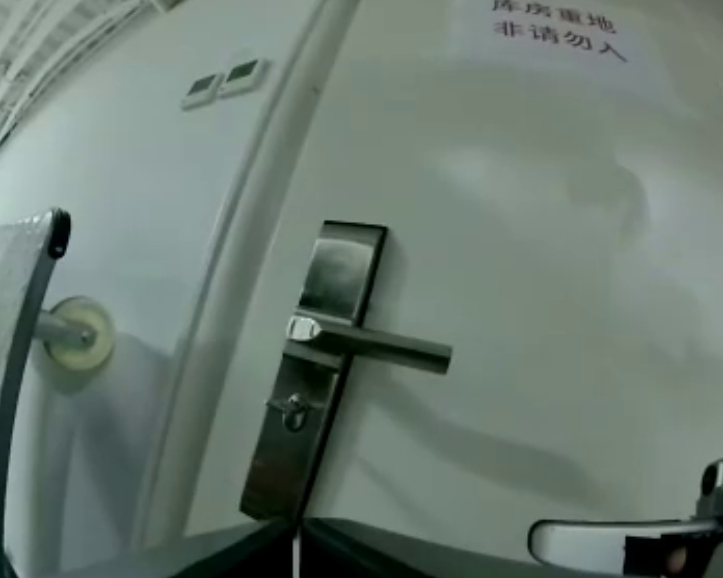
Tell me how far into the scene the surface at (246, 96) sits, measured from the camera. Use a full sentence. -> Relative to the camera, the surface at (246, 96) sits at a depth of 522 mm.
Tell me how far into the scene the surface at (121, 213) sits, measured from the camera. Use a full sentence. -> Relative to the camera, the surface at (121, 213) sits at a depth of 530 mm.
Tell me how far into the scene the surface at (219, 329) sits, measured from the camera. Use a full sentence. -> Relative to the camera, the surface at (219, 329) sits at a depth of 352 mm.
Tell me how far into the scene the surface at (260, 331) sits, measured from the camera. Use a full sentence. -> Relative to the camera, the surface at (260, 331) sits at a depth of 323 mm.
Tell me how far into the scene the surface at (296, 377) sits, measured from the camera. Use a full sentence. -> Relative to the camera, the surface at (296, 377) sits at a depth of 288 mm.
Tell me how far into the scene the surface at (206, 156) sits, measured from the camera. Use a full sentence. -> Relative to the camera, the surface at (206, 156) sits at a depth of 495 mm.
